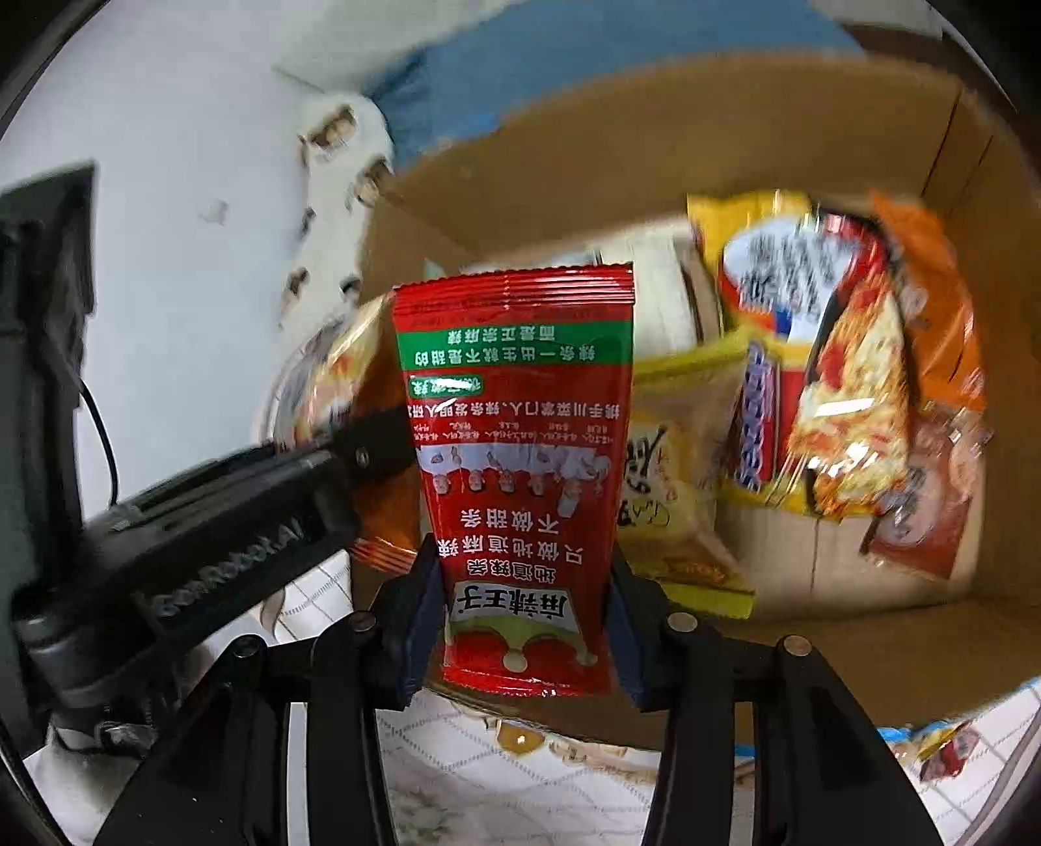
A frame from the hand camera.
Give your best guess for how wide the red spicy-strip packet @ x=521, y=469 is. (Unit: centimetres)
Something like 4.4 centimetres.
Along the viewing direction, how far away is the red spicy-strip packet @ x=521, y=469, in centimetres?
That's 8.4 centimetres.
